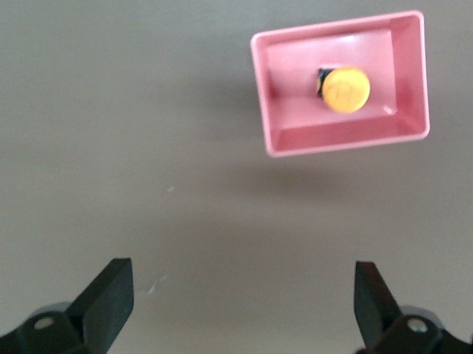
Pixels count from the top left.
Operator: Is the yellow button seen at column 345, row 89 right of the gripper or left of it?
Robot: right
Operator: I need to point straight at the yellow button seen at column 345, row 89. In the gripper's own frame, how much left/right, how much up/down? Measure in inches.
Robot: right: 2.9 inches, up: 3.1 inches
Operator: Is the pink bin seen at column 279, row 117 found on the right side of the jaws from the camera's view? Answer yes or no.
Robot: yes
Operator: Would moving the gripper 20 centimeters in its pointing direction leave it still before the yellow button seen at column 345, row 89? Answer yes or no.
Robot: no
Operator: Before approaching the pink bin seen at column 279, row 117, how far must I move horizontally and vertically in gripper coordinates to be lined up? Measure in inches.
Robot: right: 0.8 inches, up: 1.9 inches
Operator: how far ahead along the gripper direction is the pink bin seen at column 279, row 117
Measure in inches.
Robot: about 9.7 inches
